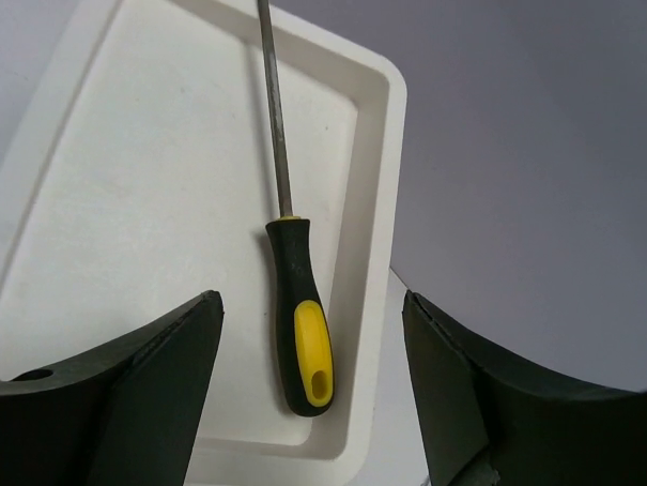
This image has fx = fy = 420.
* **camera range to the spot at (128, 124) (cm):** 22.7
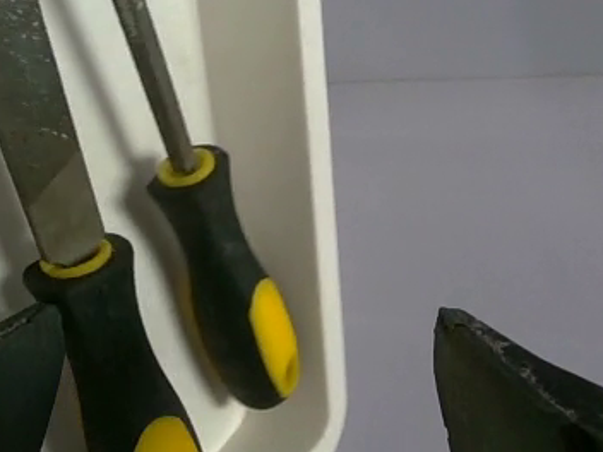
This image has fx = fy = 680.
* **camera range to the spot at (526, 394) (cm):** 9.5
